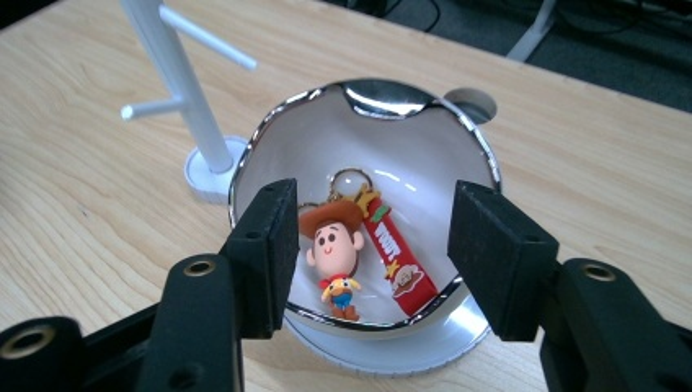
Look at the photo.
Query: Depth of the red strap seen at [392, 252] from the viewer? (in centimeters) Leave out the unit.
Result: 18.7
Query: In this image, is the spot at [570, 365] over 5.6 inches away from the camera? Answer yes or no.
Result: No
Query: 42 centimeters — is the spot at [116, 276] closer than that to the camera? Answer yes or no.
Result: Yes
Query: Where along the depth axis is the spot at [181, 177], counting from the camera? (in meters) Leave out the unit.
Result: 0.297
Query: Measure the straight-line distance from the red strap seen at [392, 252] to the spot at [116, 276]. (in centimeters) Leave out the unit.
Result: 20.0
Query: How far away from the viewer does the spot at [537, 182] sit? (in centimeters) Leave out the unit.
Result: 27.7
